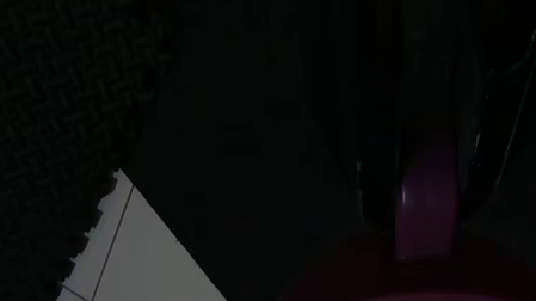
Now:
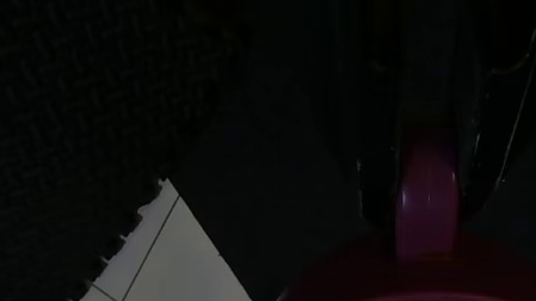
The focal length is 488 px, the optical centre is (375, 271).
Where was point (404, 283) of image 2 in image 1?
on the gripper
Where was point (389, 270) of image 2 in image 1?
on the gripper
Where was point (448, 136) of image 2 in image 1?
on the gripper
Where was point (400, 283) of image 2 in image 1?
on the gripper
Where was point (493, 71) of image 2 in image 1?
on the gripper
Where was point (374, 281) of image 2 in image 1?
on the gripper
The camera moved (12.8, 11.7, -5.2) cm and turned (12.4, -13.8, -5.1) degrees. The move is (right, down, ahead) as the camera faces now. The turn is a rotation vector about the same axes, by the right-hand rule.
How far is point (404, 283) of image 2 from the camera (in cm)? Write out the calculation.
Match in image 1: it moves with the camera, so can't triangulate
Depth: about 8.9 cm
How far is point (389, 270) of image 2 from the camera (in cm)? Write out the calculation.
Match in image 1: it moves with the camera, so can't triangulate
Depth: about 9.6 cm
